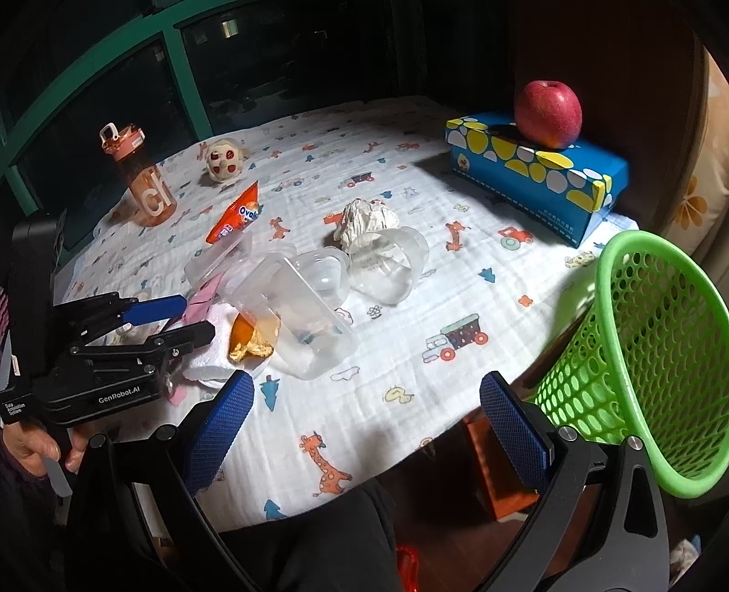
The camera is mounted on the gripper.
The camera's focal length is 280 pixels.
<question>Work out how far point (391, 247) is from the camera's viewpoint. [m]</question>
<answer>Approximately 0.289 m</answer>
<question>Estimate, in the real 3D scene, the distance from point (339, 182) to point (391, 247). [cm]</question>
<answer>Approximately 17.3 cm</answer>
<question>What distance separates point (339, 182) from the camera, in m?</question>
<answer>Approximately 0.397 m</answer>
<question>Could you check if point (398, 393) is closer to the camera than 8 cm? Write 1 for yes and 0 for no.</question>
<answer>0</answer>
